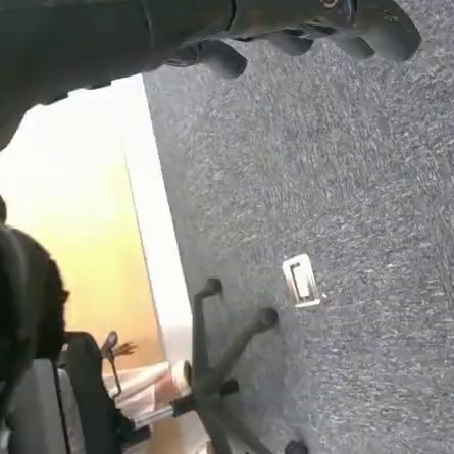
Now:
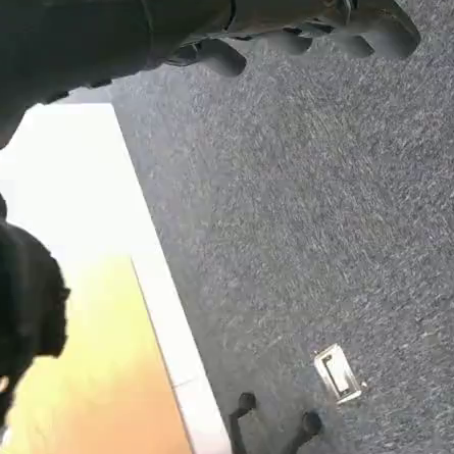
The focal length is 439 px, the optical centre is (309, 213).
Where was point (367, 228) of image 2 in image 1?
[360, 153]
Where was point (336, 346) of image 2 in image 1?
[305, 256]
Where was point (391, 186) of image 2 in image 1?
[392, 118]
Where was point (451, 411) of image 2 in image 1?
[396, 335]
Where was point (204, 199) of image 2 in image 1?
[201, 84]
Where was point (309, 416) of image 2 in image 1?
[268, 311]
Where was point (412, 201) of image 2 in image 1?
[410, 139]
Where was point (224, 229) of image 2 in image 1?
[218, 120]
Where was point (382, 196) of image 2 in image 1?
[381, 126]
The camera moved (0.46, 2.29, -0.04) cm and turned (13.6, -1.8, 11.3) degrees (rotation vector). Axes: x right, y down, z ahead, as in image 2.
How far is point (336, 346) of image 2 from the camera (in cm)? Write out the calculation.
In image 1: (305, 256)
Lens distortion: small
Corrected for the turn = (305, 256) rotated by (-13.6, 1.8, -11.3) degrees = (339, 364)
Disparity in y = 364 - 346 = 18 px
Pixels from centre = 364 - 213 = 151 px
Depth = (focal length * move down - pixels from centre * move ahead) / disparity = (439 * 2.29 - 151 * (-0.04)) / 18 = (1005.31 - (-6.04)) / 18 = 1011.35 / 18 = 56.2 cm
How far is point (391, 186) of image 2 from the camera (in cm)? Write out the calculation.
In image 1: (392, 118)
Lens distortion: small
Corrected for the turn = (392, 118) rotated by (-13.6, 1.8, -11.3) degrees = (394, 207)
Disparity in y = 207 - 186 = 21 px
Pixels from centre = 207 - 213 = -6 px
Depth = (focal length * move down - pixels from centre * move ahead) / disparity = (439 * 2.29 - (-6) * (-0.04)) / 21 = (1005.31 - 0.24) / 21 = 1005.07 / 21 = 47.9 cm
